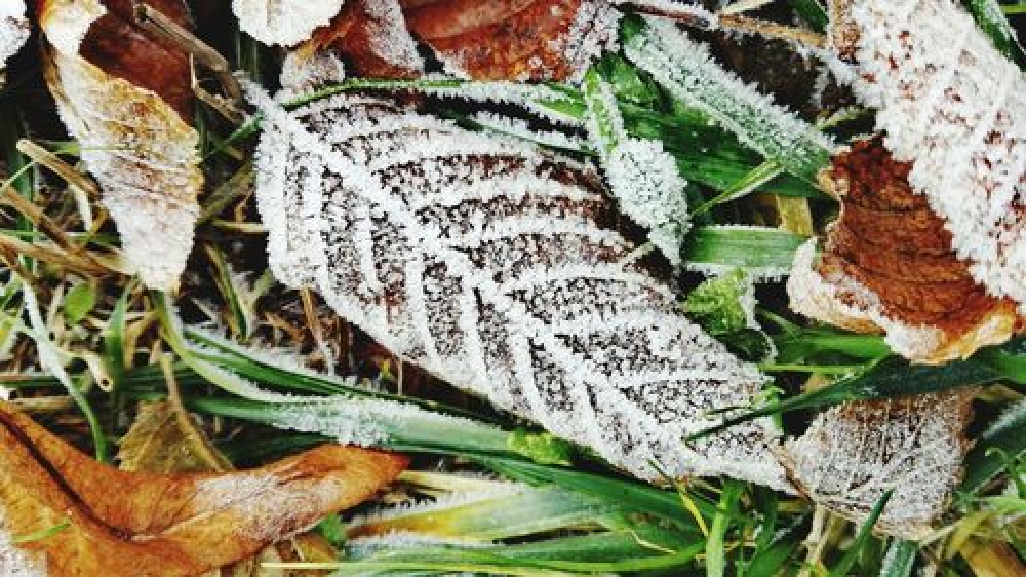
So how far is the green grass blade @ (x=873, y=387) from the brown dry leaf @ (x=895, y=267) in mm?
About 18 millimeters.

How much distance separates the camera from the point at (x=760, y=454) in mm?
About 241 millimeters.

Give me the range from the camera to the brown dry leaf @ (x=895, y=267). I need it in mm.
About 224 millimeters.

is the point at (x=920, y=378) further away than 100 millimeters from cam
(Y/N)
Y.

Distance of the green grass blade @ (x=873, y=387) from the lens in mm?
About 233 millimeters.

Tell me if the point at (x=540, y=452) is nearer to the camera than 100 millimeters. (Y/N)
N.

